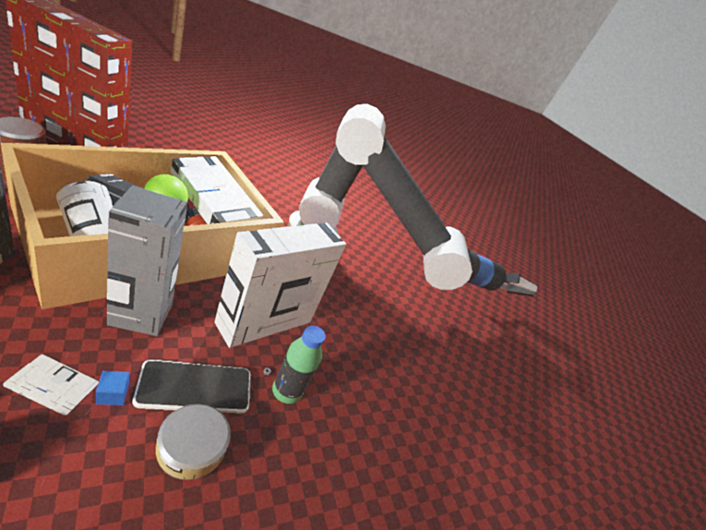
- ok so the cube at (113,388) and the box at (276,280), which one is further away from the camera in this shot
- The box
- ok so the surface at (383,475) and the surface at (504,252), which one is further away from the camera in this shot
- The surface at (504,252)
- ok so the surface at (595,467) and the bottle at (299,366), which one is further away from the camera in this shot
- The surface at (595,467)
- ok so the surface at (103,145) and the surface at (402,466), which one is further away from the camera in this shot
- The surface at (103,145)
